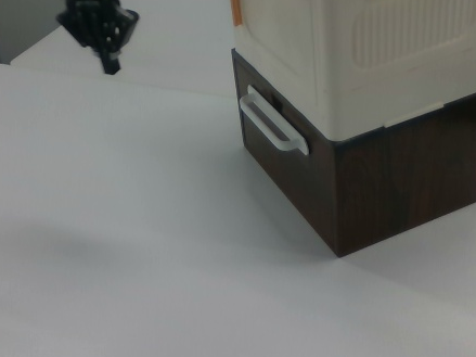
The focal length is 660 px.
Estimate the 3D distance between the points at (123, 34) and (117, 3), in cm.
4.1
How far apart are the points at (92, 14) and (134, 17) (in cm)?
5.7
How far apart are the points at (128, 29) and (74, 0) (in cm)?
8.1
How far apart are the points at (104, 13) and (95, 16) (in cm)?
1.2
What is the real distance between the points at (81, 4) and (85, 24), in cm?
2.7
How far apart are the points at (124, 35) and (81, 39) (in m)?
0.080
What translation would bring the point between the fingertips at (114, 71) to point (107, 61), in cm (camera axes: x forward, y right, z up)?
-2.2, -0.6, 1.2
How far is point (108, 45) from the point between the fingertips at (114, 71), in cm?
5.4
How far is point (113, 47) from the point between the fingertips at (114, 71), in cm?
5.5
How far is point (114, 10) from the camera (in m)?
0.880
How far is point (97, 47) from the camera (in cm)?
93.3
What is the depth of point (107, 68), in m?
0.953
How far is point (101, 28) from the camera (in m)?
0.900
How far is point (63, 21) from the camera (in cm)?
93.4
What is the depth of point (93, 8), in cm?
89.2
